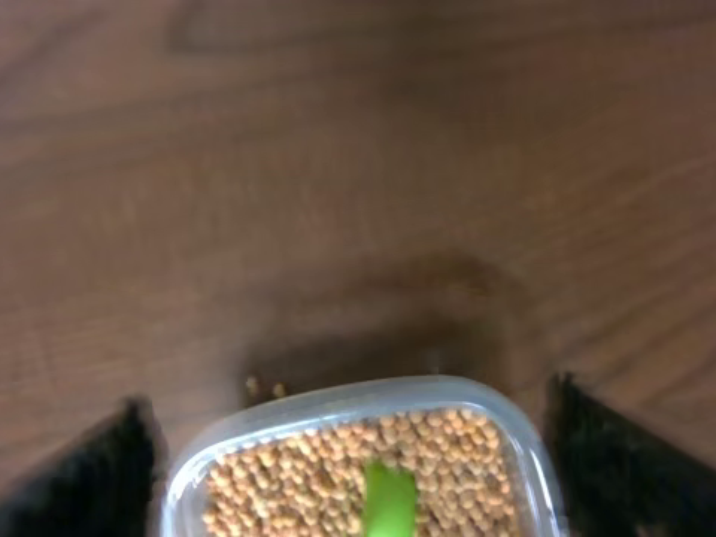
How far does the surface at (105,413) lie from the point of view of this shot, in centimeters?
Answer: Approximately 27.1 centimeters
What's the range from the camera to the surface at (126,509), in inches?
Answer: Approximately 3.2 inches
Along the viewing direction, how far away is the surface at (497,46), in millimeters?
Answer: Approximately 262 millimeters
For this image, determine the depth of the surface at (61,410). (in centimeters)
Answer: Approximately 27.2 centimeters
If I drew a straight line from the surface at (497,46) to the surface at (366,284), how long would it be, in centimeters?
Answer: Approximately 14.6 centimeters
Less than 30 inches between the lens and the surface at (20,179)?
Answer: Yep
